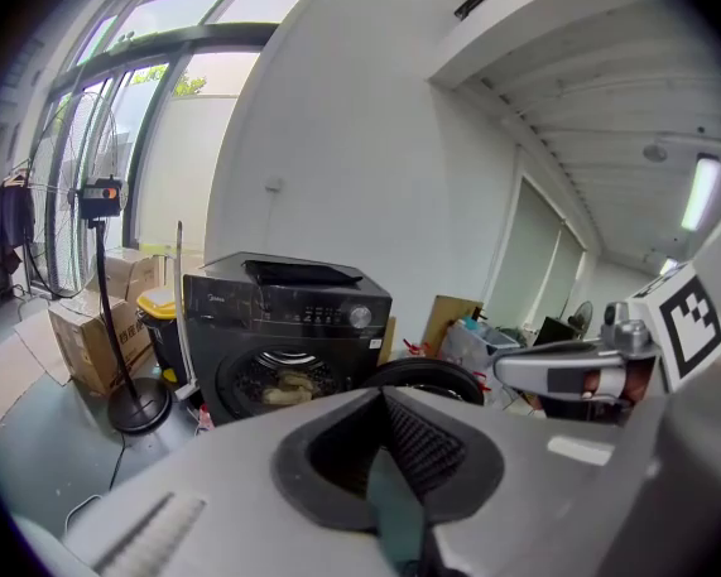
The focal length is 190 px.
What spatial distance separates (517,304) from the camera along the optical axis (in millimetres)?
2080

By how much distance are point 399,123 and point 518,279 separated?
2.170m

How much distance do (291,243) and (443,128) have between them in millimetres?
1417

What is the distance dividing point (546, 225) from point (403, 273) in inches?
95.00

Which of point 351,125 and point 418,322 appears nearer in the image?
point 351,125

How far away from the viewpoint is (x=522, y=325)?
2.299 metres

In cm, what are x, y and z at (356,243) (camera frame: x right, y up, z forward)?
(-2.6, 30.0, 123.5)

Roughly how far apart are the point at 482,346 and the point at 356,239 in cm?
119.2

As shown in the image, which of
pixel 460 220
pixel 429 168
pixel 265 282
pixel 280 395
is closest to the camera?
pixel 265 282

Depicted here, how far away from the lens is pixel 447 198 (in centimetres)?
131.2

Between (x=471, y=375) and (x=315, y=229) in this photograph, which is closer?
(x=471, y=375)

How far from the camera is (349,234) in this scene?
120.7cm

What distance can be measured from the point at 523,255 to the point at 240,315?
8.939 ft

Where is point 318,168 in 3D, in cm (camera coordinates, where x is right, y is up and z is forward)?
(-25.8, 72.3, 104.1)

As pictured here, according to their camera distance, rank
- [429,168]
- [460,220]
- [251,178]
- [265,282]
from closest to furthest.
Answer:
[265,282], [251,178], [429,168], [460,220]

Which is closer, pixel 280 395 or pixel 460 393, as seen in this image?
pixel 460 393

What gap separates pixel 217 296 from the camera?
0.421m

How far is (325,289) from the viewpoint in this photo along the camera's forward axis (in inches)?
19.41

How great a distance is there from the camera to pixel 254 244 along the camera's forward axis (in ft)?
3.508

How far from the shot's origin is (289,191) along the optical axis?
3.412ft

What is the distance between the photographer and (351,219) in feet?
3.882

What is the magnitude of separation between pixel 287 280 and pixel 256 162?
0.955 meters

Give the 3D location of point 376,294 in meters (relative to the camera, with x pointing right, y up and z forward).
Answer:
(0.047, -0.018, 0.547)
